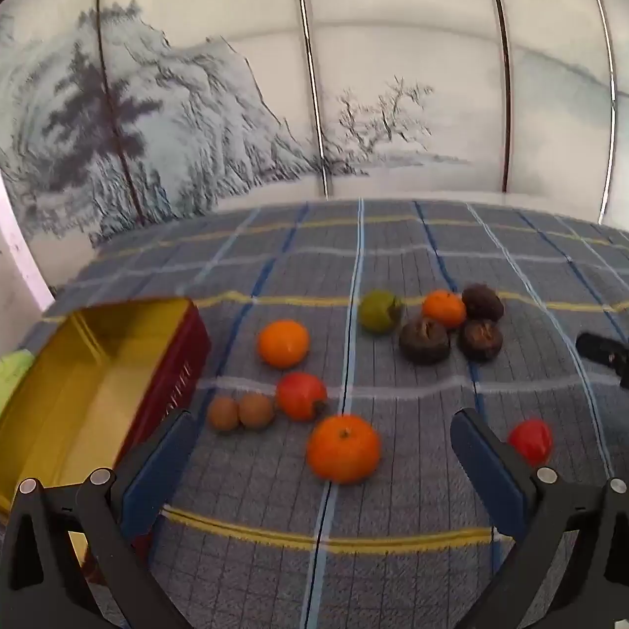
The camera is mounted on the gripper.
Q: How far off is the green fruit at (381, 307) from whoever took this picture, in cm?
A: The depth is 28.7 cm.
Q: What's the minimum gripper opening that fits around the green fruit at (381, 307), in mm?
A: Looks like 43 mm.
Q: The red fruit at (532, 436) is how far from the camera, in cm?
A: Roughly 16.4 cm from the viewpoint.
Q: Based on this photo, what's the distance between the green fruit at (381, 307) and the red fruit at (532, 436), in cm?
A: About 17.9 cm.
